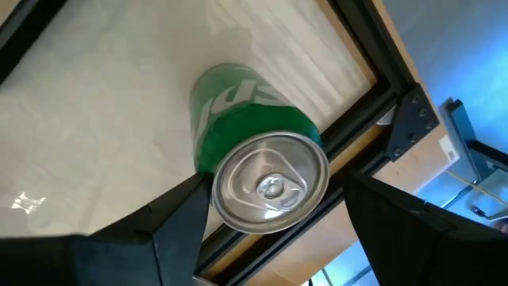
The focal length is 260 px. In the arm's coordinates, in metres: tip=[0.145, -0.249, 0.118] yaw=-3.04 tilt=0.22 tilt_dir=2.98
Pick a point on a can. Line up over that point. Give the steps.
Can: pixel (256, 139)
Going straight down, the gripper lands at: (277, 184)
Error right in the image ≈ -0.009 m
Error up in the image ≈ 0.020 m
Image right, in the arm's axes = (cos(yaw), sin(yaw)) = (cos(-3.04), sin(-3.04)) = (-0.995, -0.101)
Image up, in the arm's axes = (-sin(yaw), cos(yaw)) = (0.101, -0.995)
Move = error right × image right + error up × image up = -0.009 × (-0.995, -0.101) + 0.020 × (0.101, -0.995) = (0.011, -0.019) m
New position = tip + move = (0.145, -0.249) + (0.011, -0.019) = (0.156, -0.268) m
Distance to move = √(0.011² + (-0.019)²) = 0.022 m
Already lined up (within 0.02 m)? 0.022 ≥ 0.02, so no
